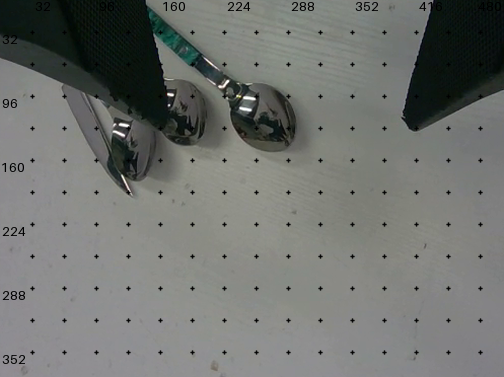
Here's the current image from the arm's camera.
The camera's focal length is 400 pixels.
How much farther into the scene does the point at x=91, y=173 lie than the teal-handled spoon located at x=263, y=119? About 8 centimetres
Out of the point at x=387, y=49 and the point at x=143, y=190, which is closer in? The point at x=387, y=49
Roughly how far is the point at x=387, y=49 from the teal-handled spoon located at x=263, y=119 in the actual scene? About 10 centimetres
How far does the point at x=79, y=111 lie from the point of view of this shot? About 33 centimetres
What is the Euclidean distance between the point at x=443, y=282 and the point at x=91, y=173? About 28 centimetres
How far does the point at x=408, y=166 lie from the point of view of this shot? About 26 centimetres
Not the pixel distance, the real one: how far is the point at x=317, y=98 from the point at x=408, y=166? About 8 centimetres
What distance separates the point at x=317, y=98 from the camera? About 27 centimetres
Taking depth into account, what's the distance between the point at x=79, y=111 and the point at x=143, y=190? About 9 centimetres
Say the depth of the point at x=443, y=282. About 25 centimetres
